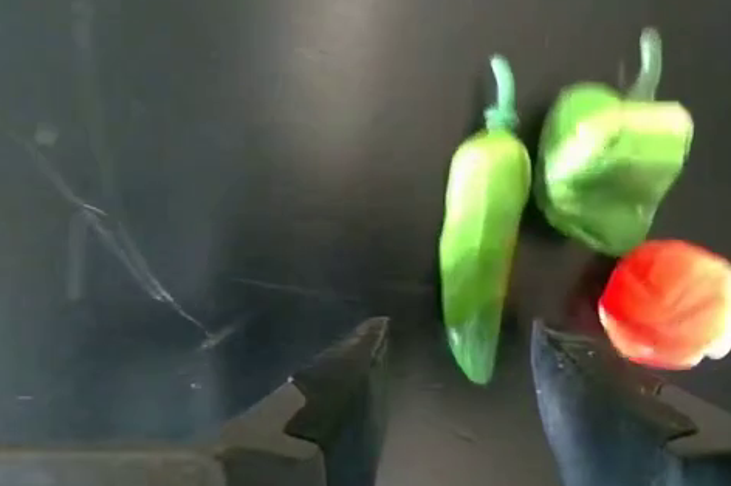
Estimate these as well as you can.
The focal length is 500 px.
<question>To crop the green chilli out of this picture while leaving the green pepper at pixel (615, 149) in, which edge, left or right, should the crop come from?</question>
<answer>left</answer>
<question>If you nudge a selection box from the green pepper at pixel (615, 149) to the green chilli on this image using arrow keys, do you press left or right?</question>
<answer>left</answer>
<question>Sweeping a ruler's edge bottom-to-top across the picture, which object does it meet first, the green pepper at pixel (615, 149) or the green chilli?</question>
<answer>the green chilli</answer>
